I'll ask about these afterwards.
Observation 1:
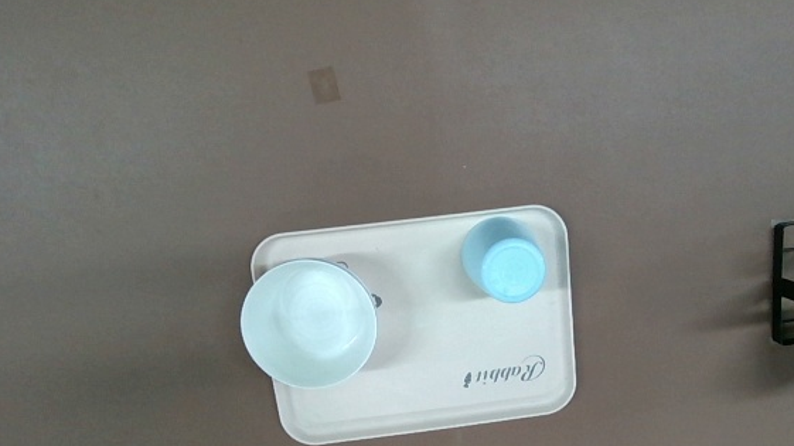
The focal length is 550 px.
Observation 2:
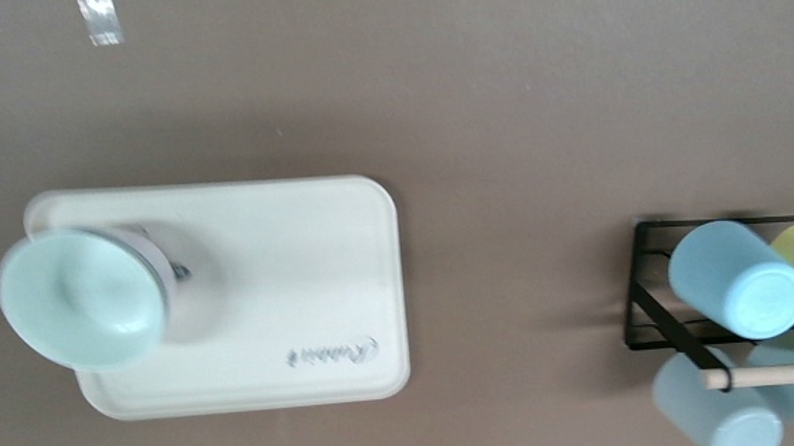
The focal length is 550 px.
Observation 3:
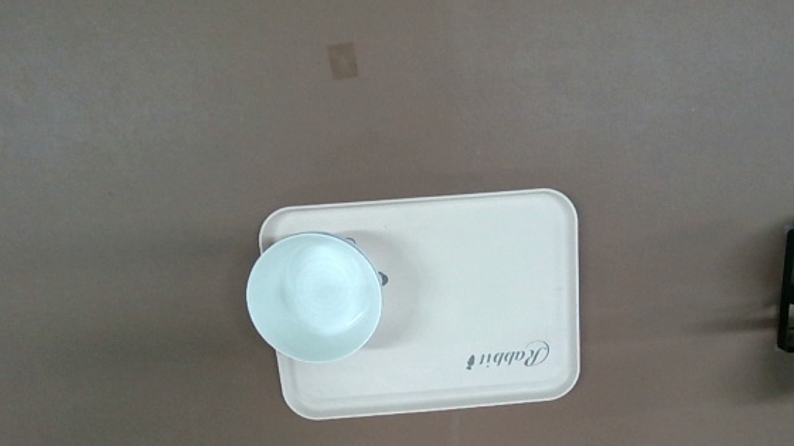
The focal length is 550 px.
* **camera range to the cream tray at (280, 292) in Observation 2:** 50.3cm.
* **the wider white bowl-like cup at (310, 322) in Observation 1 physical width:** 11.8cm.
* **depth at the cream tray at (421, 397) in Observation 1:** 56.8cm.
